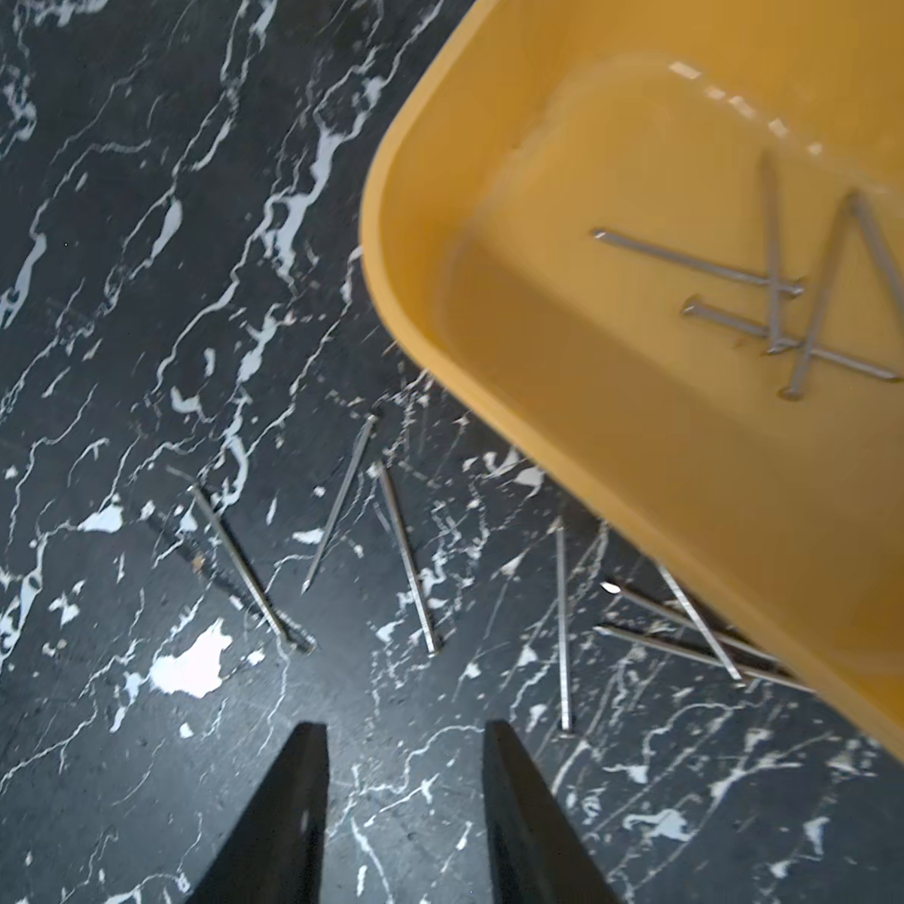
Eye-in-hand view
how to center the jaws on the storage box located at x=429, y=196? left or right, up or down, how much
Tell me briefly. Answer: Adjust 0.7 cm right and 8.5 cm up.
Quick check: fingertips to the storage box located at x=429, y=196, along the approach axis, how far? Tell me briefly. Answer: 13.4 cm in the pointing direction.
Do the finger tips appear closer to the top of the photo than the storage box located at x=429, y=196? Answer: No.
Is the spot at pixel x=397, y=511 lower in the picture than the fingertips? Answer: No.
